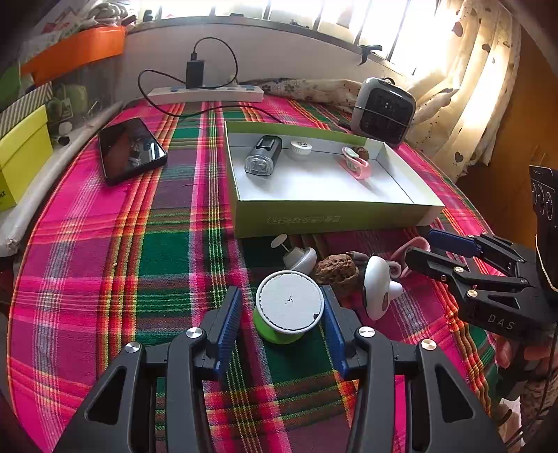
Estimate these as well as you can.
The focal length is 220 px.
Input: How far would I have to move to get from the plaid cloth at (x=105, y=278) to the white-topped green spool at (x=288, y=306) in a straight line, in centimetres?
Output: Just about 12.7cm.
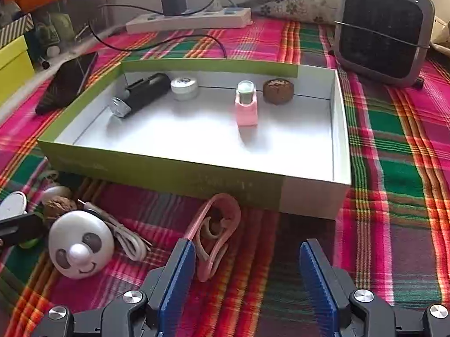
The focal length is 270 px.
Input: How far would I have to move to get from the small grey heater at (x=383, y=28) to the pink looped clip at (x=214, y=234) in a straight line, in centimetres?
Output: Just about 28.4cm.
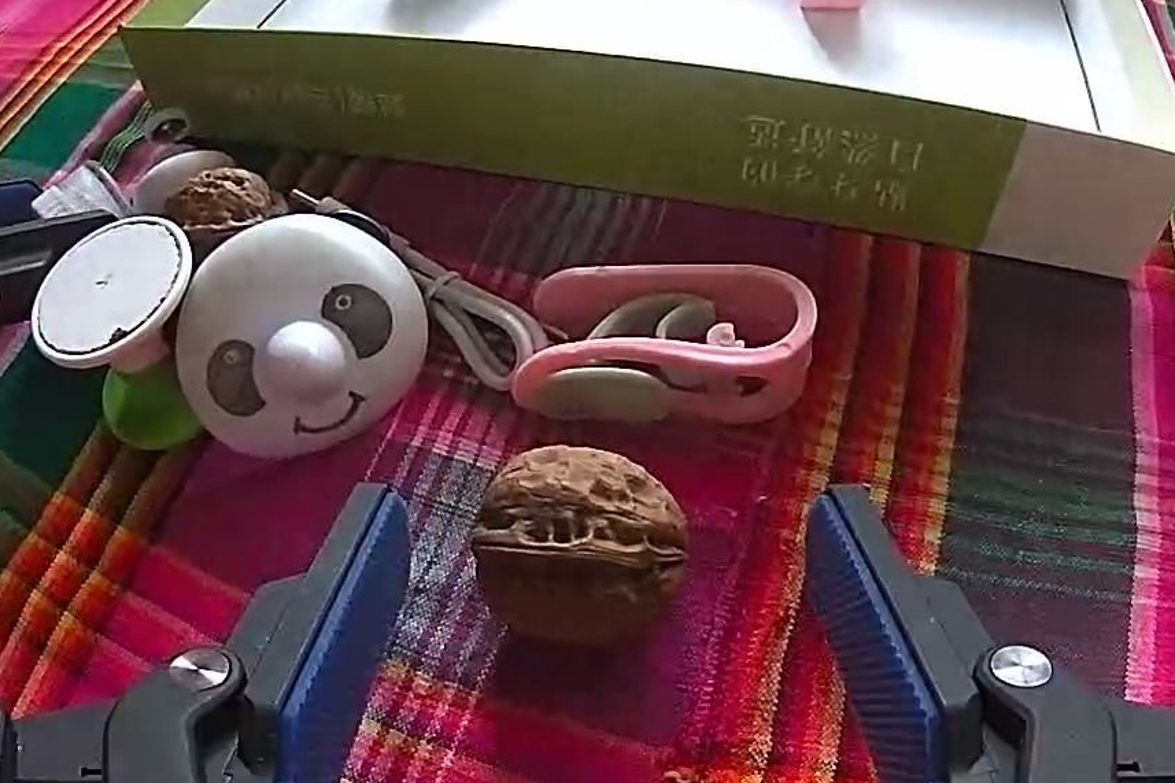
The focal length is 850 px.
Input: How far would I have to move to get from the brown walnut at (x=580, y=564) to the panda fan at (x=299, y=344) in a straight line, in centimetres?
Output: Just about 5.9cm.
